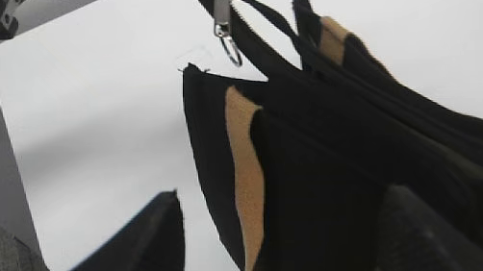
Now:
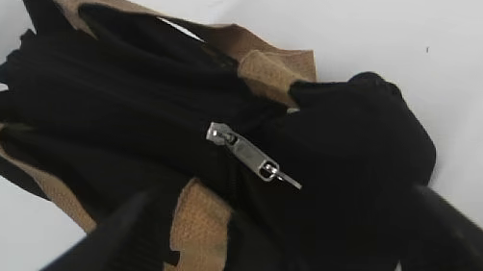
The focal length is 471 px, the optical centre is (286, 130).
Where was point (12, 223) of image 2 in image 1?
[110, 226]
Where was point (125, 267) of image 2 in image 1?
on the gripper
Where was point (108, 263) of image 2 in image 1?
on the gripper
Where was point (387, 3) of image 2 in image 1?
out of view
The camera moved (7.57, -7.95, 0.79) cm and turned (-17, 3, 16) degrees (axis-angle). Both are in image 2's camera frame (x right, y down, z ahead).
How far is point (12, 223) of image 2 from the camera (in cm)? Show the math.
In image 1: (110, 226)
Lens distortion: small
Corrected for the turn = (110, 226) rotated by (17, -3, -16) degrees = (101, 135)
Shift in x = 101 - 12 = 89 px
Pixels from centre = 101 - 286 = -185 px
Depth = (focal length · move right - pixels from centre · move ahead) / shift = (471 · 7.57 - (-185) · 0.79) / 89 = (3565.47 - (-146.15)) / 89 = 3711.62 / 89 = 41.7 cm
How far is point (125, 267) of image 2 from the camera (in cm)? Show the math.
In image 1: it moves with the camera, so can't triangulate
Estimated depth ≈ 9.6 cm
